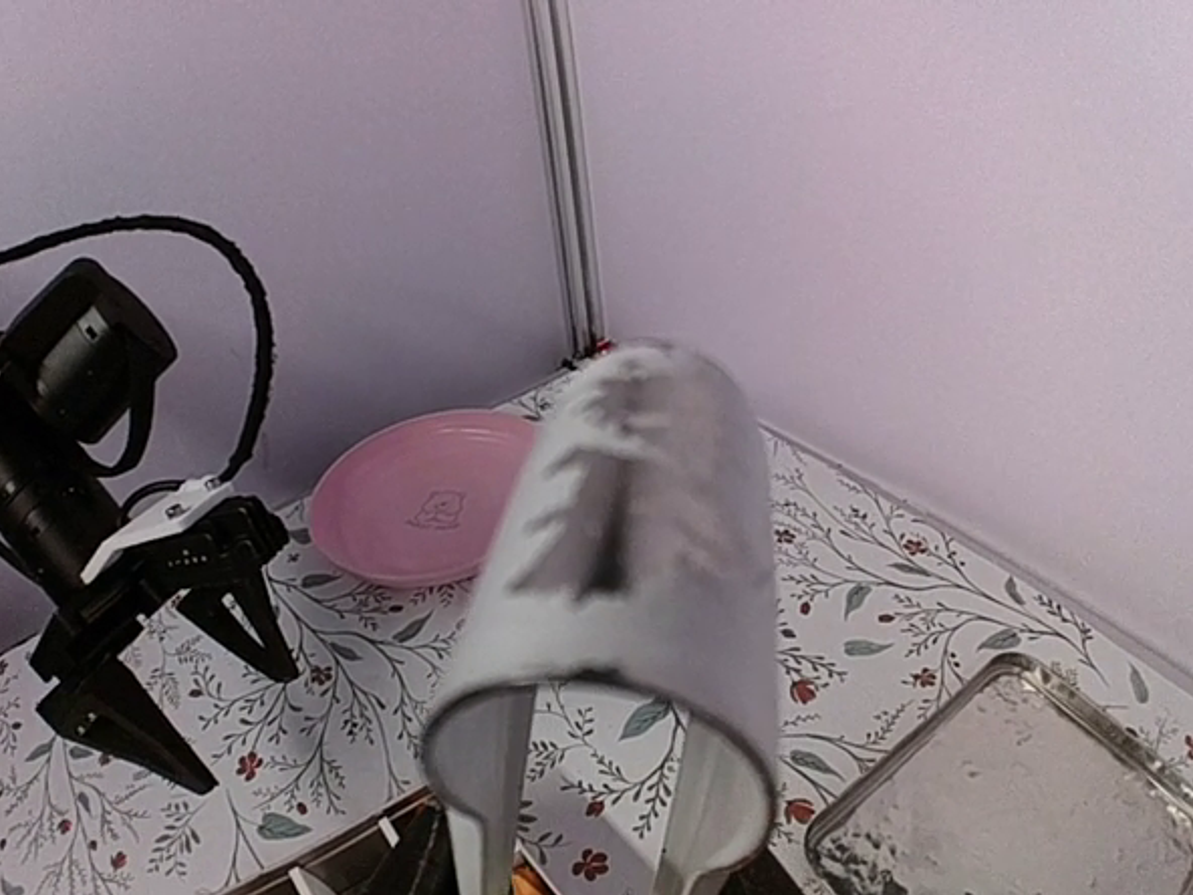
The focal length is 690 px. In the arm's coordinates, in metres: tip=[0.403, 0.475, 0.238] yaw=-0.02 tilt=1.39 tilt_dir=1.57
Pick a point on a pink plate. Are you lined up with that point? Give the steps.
Pink plate: at (406, 513)
Going straight down, the gripper lands at: (575, 830)
Gap right in the picture: about -0.148 m
Gap up in the picture: about 0.361 m
Picture right, in the arm's axes = (cos(yaw), sin(yaw)) = (cos(-0.02), sin(-0.02)) = (1.000, -0.020)
Picture up, in the arm's axes = (-sin(yaw), cos(yaw)) = (0.020, 1.000)
Move = gap right * picture right + gap up * picture up = -0.148 * (1.000, -0.020) + 0.361 * (0.020, 1.000) = (-0.141, 0.364) m
New position = tip + move = (0.403, 0.475) + (-0.141, 0.364) = (0.262, 0.839) m
Distance to move = sqrt((-0.141)^2 + 0.364^2) = 0.390 m
Lined up (within 0.02 m)? 0.390 >= 0.02, so no
